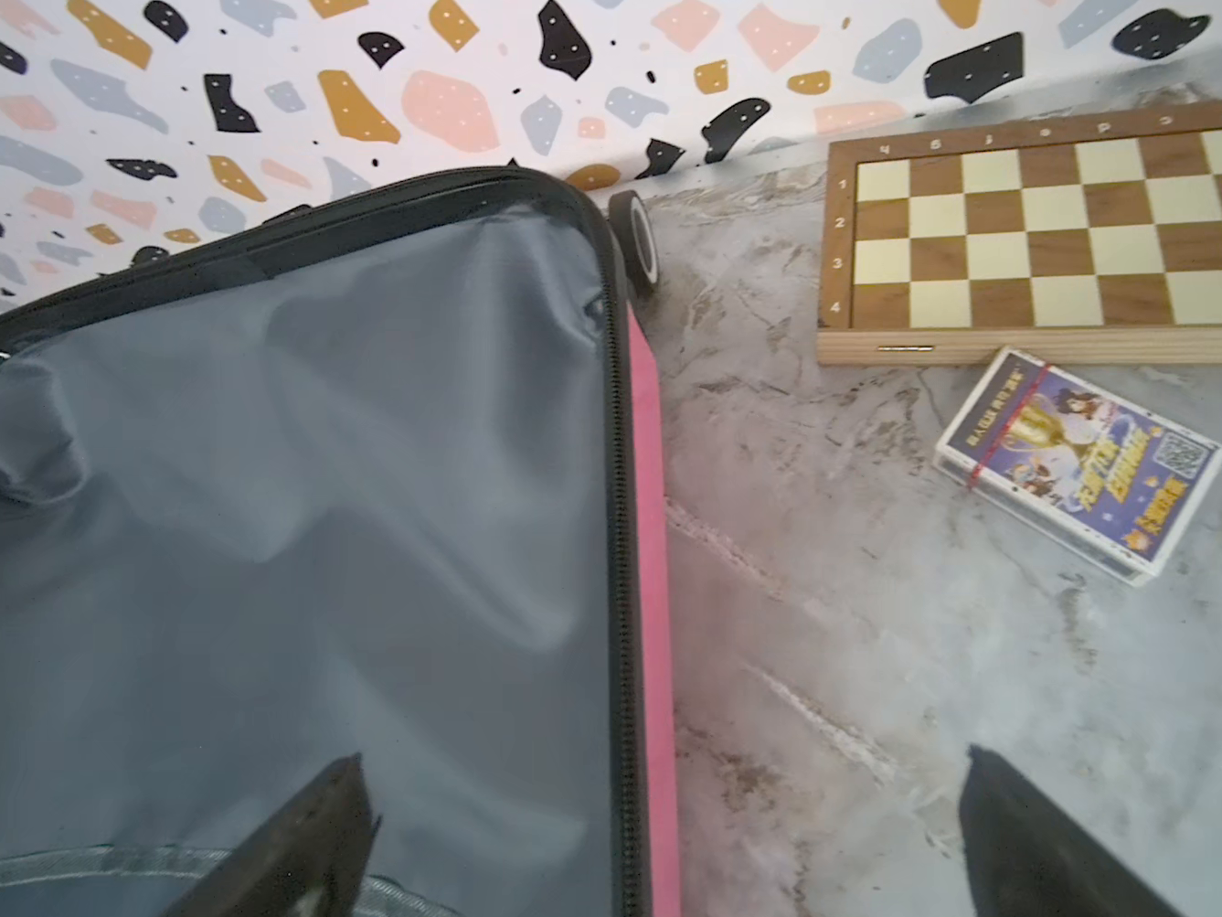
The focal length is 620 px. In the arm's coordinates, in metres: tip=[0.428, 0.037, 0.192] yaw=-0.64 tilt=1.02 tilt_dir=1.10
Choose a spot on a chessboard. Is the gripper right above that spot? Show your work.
Chessboard: pixel (1211, 232)
Going straight down, the gripper lands at: (779, 812)
Offset right in the image ≈ 0.204 m
Offset up in the image ≈ 0.203 m
Image right, in the arm's axes = (cos(yaw), sin(yaw)) = (cos(-0.64), sin(-0.64)) = (0.802, -0.597)
Image up, in the arm's axes = (-sin(yaw), cos(yaw)) = (0.597, 0.802)
Move = offset right × image right + offset up × image up = 0.204 × (0.802, -0.597) + 0.203 × (0.597, 0.802) = (0.285, 0.041) m
New position = tip + move = (0.428, 0.037) + (0.285, 0.041) = (0.713, 0.078) m
Distance to move = √(0.285² + 0.041²) = 0.288 m
Lined up (within 0.02 m)? 0.288 ≥ 0.02, so no
